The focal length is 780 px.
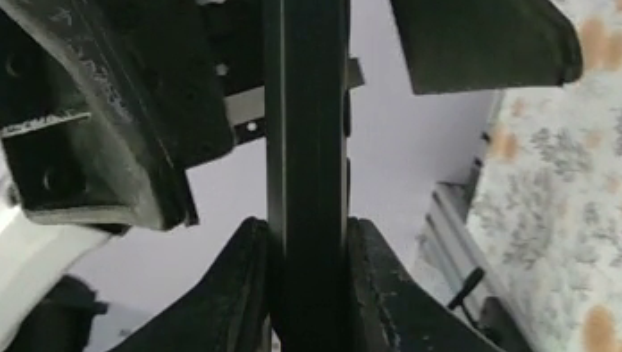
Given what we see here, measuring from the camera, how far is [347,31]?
12.3 cm

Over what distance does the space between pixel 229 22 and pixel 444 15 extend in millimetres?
65

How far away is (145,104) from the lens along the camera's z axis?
0.144 meters

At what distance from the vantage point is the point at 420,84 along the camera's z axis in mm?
223

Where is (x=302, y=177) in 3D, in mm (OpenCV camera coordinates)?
(-1, 0, 116)

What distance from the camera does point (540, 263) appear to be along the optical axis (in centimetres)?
63.3

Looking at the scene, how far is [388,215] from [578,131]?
341mm

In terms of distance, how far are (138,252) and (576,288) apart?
495mm

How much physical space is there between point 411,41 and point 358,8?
58.9 cm

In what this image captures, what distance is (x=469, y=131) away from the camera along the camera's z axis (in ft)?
2.830

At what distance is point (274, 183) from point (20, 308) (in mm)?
361

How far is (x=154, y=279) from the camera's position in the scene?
2.937ft

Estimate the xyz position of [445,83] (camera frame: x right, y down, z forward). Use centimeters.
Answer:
(3.7, -2.6, 21.0)

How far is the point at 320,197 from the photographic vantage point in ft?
0.382

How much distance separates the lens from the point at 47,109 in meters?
0.193

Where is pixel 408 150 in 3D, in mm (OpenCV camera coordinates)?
(110, -29, 872)

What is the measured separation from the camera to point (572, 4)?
24.76 inches
